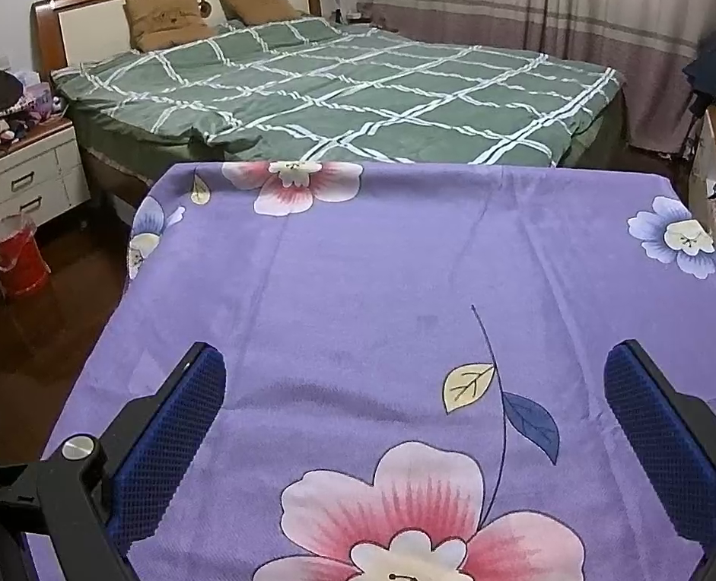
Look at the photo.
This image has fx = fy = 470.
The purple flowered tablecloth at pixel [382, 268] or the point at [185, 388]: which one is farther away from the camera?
the purple flowered tablecloth at pixel [382, 268]
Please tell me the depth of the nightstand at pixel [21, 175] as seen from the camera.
1485 millimeters
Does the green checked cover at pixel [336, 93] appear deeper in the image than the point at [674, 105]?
no
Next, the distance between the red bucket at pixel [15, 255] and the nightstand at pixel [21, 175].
346 millimeters
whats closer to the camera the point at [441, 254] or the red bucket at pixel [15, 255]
the point at [441, 254]
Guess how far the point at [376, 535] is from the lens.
229 millimeters
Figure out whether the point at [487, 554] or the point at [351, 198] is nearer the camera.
the point at [487, 554]
